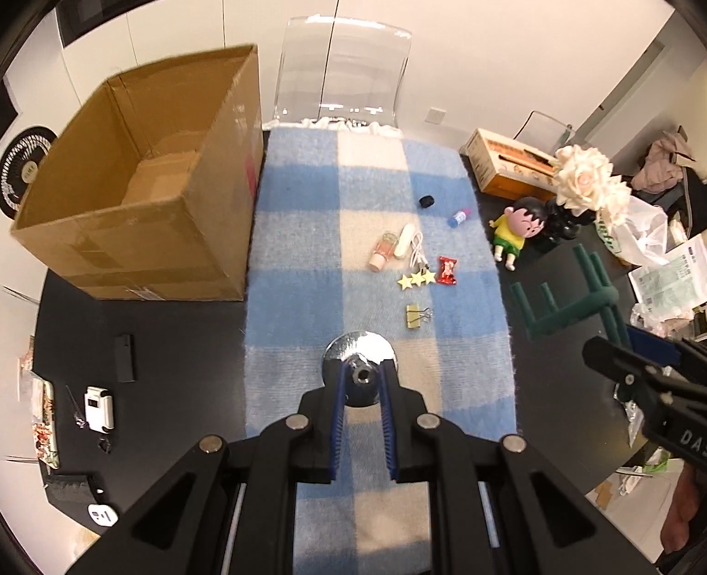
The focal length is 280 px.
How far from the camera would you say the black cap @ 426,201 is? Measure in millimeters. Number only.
428
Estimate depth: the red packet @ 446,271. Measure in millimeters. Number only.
402
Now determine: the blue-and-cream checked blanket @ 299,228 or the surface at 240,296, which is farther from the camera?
blue-and-cream checked blanket @ 299,228
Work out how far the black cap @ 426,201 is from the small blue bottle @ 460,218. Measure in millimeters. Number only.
65
